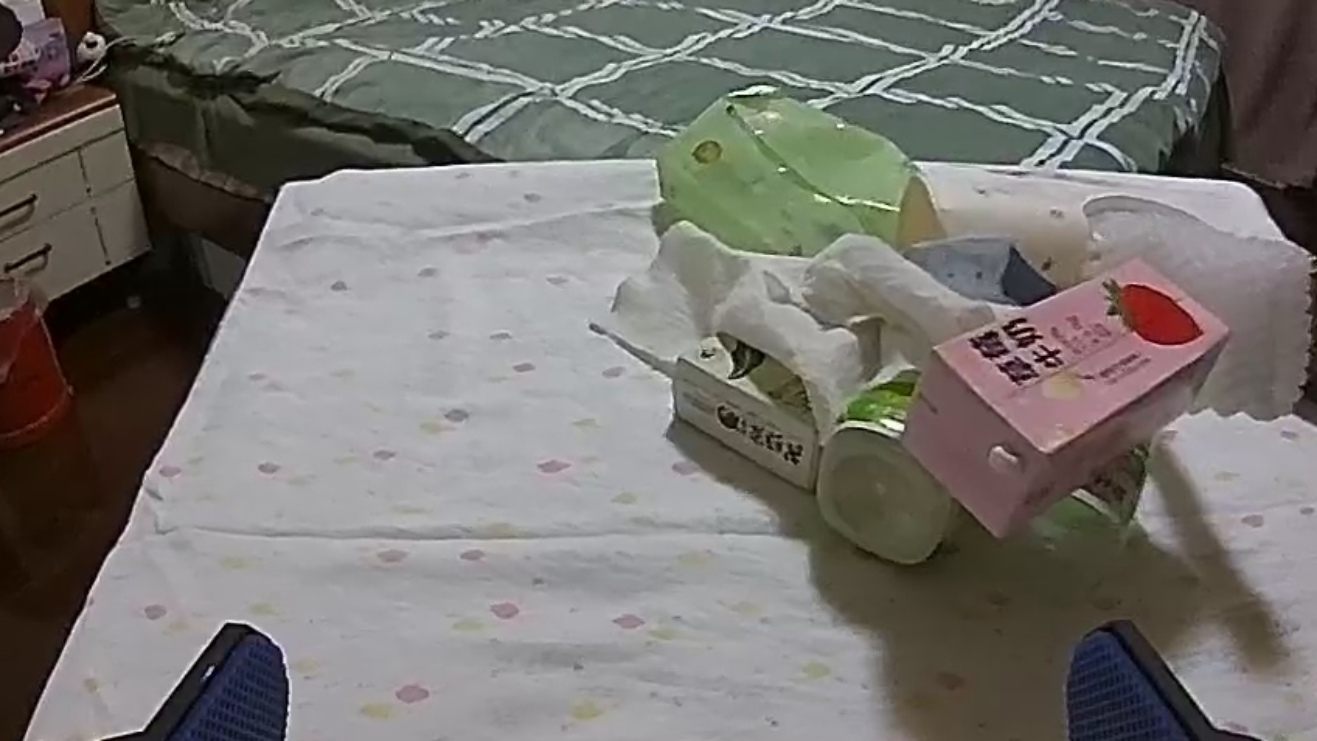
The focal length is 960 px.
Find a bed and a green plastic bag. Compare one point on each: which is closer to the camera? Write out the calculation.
Bed: pixel (673, 38), depth ≈ 155.8 cm
Green plastic bag: pixel (781, 177), depth ≈ 49.7 cm
Comparison: 49.7 < 155.8
Answer: green plastic bag
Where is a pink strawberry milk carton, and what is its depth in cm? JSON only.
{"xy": [1069, 403], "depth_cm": 25.8}
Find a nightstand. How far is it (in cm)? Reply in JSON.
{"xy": [5, 224], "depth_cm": 151.6}
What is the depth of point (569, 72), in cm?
137.5
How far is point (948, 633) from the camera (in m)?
0.296
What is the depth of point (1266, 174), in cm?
256.5
